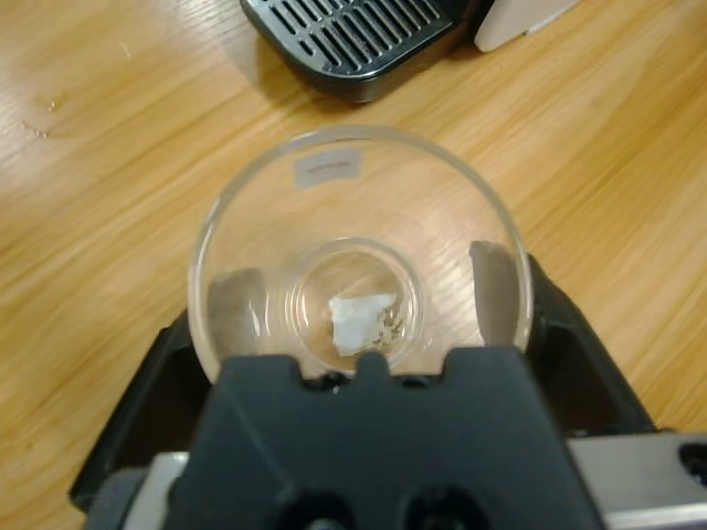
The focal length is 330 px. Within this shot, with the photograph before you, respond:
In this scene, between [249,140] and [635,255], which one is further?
[635,255]

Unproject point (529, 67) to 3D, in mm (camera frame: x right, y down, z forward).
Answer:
(96, -124, 185)

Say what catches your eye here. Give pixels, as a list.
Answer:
- clear glass cup (359, 266)

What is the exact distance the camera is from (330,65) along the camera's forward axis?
0.137m

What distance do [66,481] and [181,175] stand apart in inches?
5.24

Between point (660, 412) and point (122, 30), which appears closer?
point (122, 30)

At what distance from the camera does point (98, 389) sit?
0.131 metres

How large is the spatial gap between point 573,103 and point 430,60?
0.092 meters

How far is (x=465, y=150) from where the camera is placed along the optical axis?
172mm

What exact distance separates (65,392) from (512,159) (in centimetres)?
23.2

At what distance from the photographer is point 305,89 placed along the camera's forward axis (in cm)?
16.1

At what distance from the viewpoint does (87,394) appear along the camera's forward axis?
13.0 centimetres

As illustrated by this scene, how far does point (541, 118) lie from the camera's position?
18.2cm

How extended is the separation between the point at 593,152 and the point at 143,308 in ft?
0.803

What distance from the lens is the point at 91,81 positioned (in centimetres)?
14.4

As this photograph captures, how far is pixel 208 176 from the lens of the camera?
14.8 centimetres

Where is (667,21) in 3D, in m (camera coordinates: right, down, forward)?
(0.213, -0.184, 0.213)

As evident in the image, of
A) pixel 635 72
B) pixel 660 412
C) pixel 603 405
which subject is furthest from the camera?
pixel 635 72
